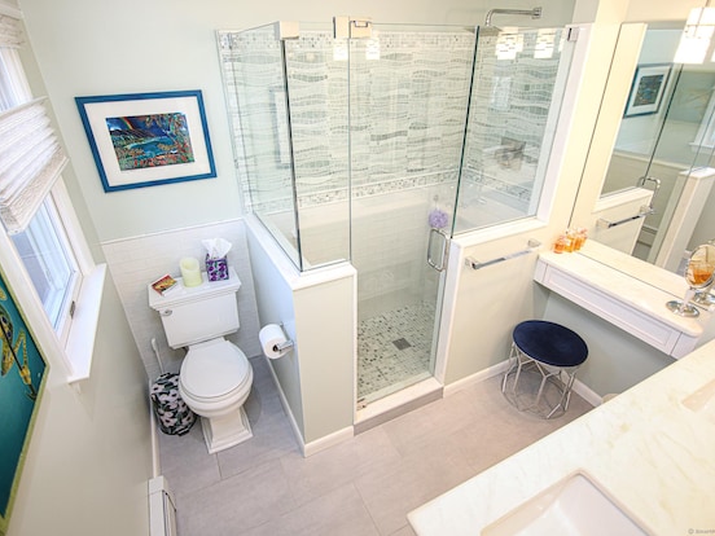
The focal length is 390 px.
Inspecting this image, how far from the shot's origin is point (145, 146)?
2.08 metres

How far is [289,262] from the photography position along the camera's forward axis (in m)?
1.90

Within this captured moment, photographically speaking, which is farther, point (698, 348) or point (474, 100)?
point (474, 100)

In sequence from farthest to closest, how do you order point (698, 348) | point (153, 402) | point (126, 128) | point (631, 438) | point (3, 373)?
point (153, 402)
point (126, 128)
point (698, 348)
point (631, 438)
point (3, 373)

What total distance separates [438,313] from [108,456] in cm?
179

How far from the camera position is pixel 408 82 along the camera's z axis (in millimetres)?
2602

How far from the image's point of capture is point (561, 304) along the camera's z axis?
2627mm

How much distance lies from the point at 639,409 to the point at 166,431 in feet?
7.89

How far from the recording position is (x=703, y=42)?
5.22 feet

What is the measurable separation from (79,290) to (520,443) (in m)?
2.49

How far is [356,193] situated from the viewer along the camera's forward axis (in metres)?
2.68

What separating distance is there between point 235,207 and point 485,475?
1.97 metres

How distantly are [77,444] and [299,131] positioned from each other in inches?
56.6

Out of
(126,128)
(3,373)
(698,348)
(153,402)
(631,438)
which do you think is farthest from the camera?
(153,402)

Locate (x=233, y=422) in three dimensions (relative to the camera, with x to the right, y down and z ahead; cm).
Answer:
(-75, 93, 235)

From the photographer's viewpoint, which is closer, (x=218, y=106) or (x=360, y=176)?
(x=218, y=106)

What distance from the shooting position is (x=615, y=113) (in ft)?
7.06

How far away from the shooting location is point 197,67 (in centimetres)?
205

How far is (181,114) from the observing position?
2092 millimetres

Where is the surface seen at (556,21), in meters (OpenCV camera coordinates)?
(1.36, -1.70, 2.78)

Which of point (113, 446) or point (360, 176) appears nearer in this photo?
point (113, 446)

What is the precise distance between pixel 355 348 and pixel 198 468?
3.72ft

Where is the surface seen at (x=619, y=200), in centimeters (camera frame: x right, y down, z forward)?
(148, -38, 229)
